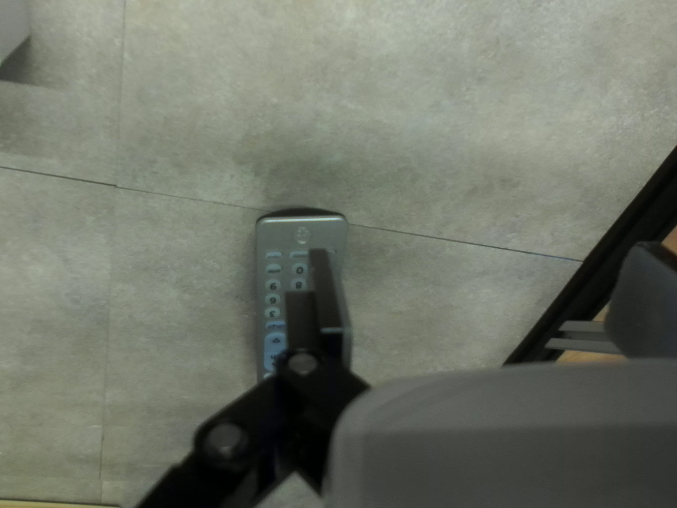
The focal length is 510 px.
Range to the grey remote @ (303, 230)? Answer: 26.6 cm.
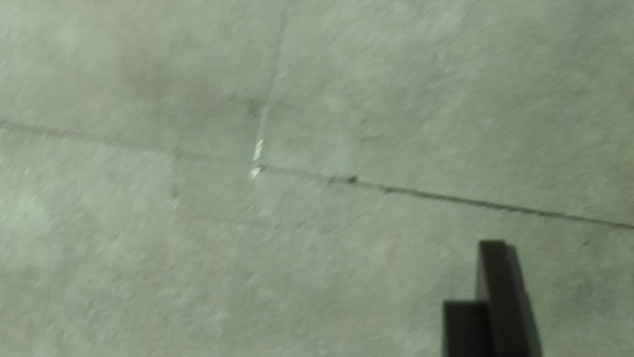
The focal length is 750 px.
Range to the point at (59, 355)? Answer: 30.6 cm.
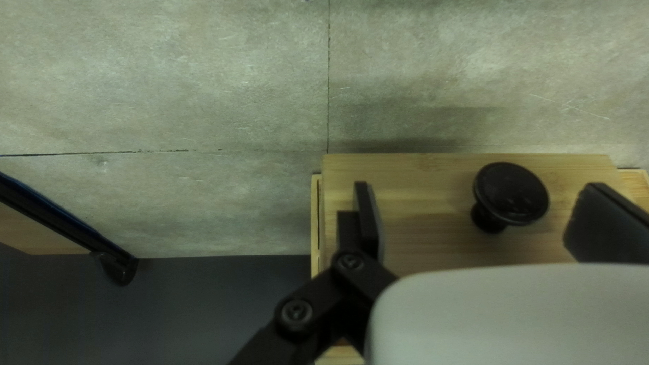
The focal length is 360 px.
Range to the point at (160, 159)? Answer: 32.6 cm.
